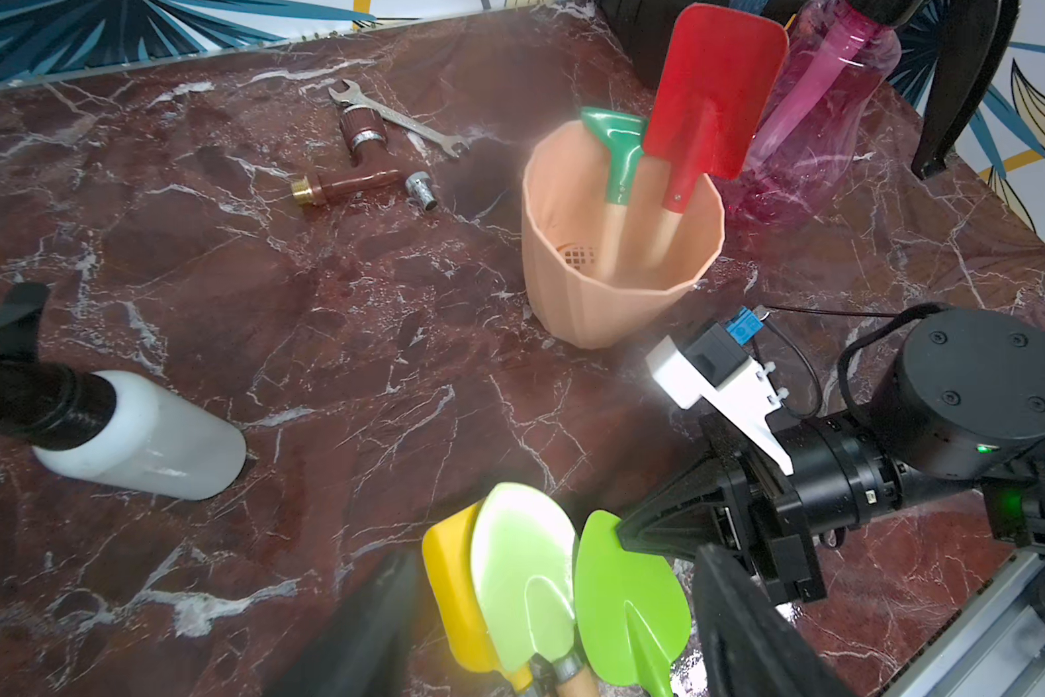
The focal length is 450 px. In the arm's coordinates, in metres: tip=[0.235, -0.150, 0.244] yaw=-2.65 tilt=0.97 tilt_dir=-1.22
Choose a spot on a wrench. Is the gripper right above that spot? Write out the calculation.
Wrench: at (445, 143)
Going straight down, the gripper lands at: (487, 568)
Offset right in the image ≈ -0.061 m
Offset up in the image ≈ 0.347 m
Image right, in the arm's axes = (cos(yaw), sin(yaw)) = (cos(-2.65), sin(-2.65)) = (-0.882, -0.472)
Image up, in the arm's axes = (-sin(yaw), cos(yaw)) = (0.472, -0.882)
Move = offset right * image right + offset up * image up = -0.061 * (-0.882, -0.472) + 0.347 * (0.472, -0.882) = (0.218, -0.277) m
New position = tip + move = (0.235, -0.150) + (0.218, -0.277) = (0.453, -0.427) m
Distance to move = sqrt(0.218^2 + (-0.277)^2) = 0.352 m
Lined up (within 0.02 m)? 0.352 >= 0.02, so no
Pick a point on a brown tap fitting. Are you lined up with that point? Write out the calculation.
Brown tap fitting: at (375, 165)
Going straight down, the gripper lands at: (487, 568)
Offset right in the image ≈ -0.117 m
Offset up in the image ≈ 0.295 m
Image right, in the arm's axes = (cos(yaw), sin(yaw)) = (cos(-2.65), sin(-2.65)) = (-0.882, -0.472)
Image up, in the arm's axes = (-sin(yaw), cos(yaw)) = (0.472, -0.882)
Move = offset right * image right + offset up * image up = -0.117 * (-0.882, -0.472) + 0.295 * (0.472, -0.882) = (0.242, -0.205) m
New position = tip + move = (0.235, -0.150) + (0.242, -0.205) = (0.477, -0.355) m
Distance to move = sqrt(0.242^2 + (-0.205)^2) = 0.317 m
Lined up (within 0.02 m)? 0.317 >= 0.02, so no
